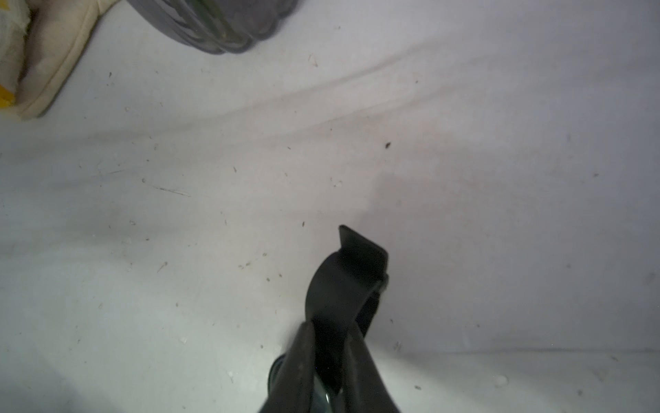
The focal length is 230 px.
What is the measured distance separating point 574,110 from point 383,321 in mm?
114

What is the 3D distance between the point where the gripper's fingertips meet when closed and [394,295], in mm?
34

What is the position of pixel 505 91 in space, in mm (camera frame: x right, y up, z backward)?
(77, 44, -99)

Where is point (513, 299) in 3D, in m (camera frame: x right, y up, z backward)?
(0.077, -0.037, -0.095)

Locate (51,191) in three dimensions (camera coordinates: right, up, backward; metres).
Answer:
(-0.199, 0.007, -0.168)

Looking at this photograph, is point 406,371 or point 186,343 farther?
point 186,343

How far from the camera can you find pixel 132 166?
0.149 m

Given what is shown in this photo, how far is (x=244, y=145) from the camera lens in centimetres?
12.8

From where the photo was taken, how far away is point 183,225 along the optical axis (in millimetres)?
136

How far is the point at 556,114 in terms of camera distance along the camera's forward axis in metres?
0.094

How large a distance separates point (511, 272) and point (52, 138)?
0.979 feet

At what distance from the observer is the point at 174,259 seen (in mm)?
137

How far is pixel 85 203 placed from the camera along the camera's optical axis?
0.158 m

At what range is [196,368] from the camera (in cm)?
12.9

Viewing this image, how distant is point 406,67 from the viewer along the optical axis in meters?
0.109

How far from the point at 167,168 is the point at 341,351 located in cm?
13.7

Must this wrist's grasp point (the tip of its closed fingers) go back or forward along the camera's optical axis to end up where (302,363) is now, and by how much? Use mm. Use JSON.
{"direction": "back", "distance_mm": 25}

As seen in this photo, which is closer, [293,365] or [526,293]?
[293,365]

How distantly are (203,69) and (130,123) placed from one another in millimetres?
62

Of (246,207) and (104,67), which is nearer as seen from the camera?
(246,207)

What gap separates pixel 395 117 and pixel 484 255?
0.068 meters

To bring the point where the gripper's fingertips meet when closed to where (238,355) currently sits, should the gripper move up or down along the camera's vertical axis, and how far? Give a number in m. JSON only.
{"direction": "down", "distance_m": 0.026}

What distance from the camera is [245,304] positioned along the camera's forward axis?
0.124 m

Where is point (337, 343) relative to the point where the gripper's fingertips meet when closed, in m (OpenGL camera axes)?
(0.003, 0.005, 0.015)

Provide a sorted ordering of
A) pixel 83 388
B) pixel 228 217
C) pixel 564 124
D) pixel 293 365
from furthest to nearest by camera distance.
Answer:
pixel 83 388, pixel 228 217, pixel 564 124, pixel 293 365

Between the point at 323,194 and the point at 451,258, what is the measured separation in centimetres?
6.3

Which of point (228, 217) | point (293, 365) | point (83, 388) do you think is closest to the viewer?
point (293, 365)
